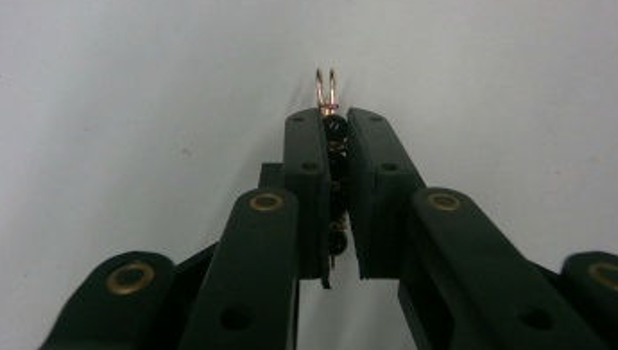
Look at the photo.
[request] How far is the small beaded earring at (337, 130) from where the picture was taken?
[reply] Around 108 mm.
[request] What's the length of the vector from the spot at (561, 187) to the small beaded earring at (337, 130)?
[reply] Around 71 mm.
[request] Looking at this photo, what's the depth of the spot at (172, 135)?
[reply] Around 118 mm.
